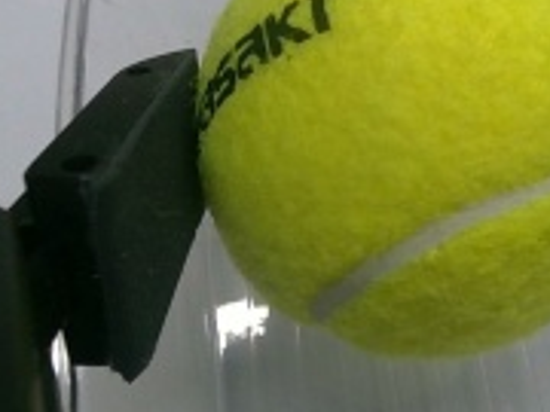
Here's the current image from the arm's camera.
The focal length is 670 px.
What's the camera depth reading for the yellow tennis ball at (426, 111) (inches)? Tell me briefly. Roughly 2.4 inches from the viewpoint.
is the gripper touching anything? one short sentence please its black finger looks to be up against the left side of a yellow tennis ball.
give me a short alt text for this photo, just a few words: black gripper finger beside a yellow tennis ball
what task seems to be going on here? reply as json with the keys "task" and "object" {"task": "grasping or handling a ball", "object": "yellow tennis ball"}
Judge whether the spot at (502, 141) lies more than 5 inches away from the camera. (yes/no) No
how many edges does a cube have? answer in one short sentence a cube has 12 edges.
